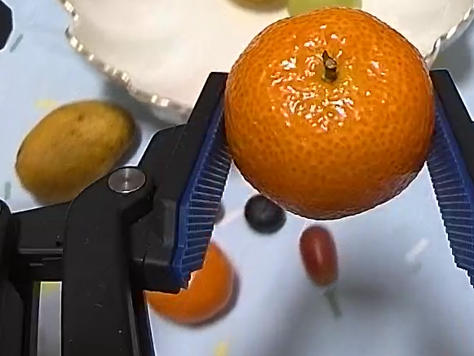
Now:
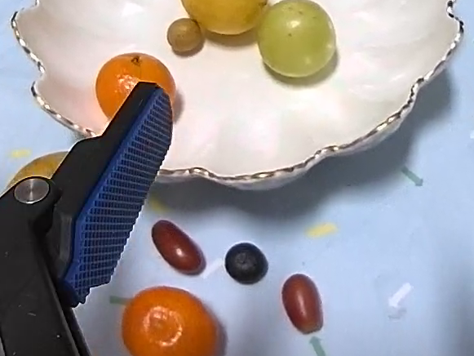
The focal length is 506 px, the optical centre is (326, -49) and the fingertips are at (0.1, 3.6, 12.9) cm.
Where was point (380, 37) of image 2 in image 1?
[404, 6]
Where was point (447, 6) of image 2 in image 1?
out of view
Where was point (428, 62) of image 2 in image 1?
[449, 23]
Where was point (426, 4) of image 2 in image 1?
out of view
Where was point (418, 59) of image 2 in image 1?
[440, 22]
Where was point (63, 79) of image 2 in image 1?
[96, 27]
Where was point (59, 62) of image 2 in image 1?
[93, 13]
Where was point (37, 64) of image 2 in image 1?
[71, 13]
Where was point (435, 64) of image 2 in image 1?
[456, 23]
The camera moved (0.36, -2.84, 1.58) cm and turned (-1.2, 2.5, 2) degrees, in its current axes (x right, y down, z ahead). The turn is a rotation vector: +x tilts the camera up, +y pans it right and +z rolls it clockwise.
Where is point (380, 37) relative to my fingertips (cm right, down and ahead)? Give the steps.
In image 1: (404, 6)
Lens distortion: small
Without the rotation = (404, 6) rotated by (1.2, -2.5, -2) degrees = (383, -7)
Shift in y = -7 - 37 = -44 px
Pixels from centre = -7 - (-49) = 42 px
Depth = (focal length * move down - pixels from centre * move ahead) / shift = (506 * (-2.84) - 42 * 1.58) / (-44) = (-1437.04 - 66.36) / (-44) = -1503.4 / (-44) = 34.2 cm
Right of the camera = (x - centre x) * depth / focal length = (380 - 326) * 34.2 / 506 = 3.6 cm
Down from the camera = (y - centre y) * depth / focal length = (37 - (-49)) * 34.2 / 506 = 5.8 cm
Offset = (right, down, depth) - fingertips = (3.6, 5.8, 34.2) - (0.1, 3.6, 12.9) = (3.5, 2.2, 21.3) cm
Would closing now pinch that exact spot? no
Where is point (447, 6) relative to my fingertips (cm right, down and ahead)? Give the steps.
In image 1: out of view, so can't triangulate
Estimated depth ≈ 29.1 cm
Right of the camera = (x - centre x) * depth / focal length = (447 - 326) * 29.1 / 506 = 7.0 cm
Down from the camera = (y - centre y) * depth / focal length = (6 - (-49)) * 29.1 / 506 = 3.2 cm
Offset = (right, down, depth) - fingertips = (7.0, 3.2, 29.1) - (0.1, 3.6, 12.9) = (6.9, -0.4, 16.2) cm
Would closing now pinch that exact spot? no
